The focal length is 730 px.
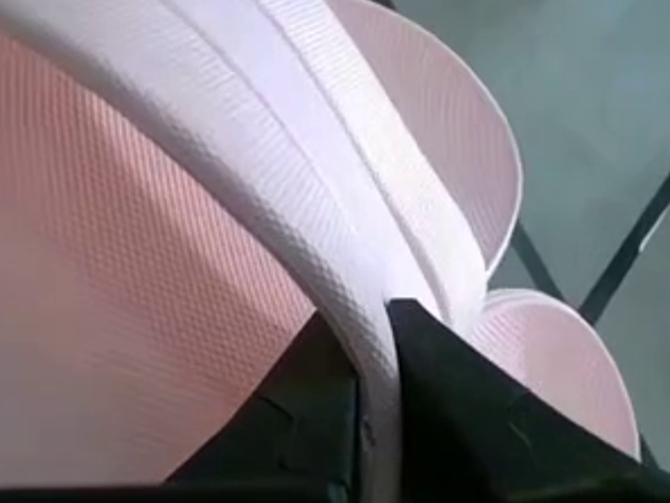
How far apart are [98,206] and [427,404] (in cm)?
6.0

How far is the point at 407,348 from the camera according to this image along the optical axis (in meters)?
0.090

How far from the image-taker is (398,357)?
89mm

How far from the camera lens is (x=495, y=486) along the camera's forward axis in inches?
2.36

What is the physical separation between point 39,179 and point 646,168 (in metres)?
2.791

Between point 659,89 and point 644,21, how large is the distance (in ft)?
0.924

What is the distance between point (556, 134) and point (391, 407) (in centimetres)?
237.9

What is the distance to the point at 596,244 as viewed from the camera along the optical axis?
92.28 inches

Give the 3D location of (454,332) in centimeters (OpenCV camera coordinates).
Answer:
(1.5, 1.0, 9.6)

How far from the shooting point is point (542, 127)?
2.294m

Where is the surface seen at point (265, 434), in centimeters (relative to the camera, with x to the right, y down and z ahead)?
(-0.6, 1.7, 6.8)

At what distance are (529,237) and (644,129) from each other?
897 mm

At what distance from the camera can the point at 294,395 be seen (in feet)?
0.247

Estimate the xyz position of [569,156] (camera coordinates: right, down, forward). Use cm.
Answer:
(75.0, -30.6, 235.7)

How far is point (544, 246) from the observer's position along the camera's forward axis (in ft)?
7.130

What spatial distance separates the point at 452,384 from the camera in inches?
3.12

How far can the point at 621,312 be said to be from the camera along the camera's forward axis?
2344mm
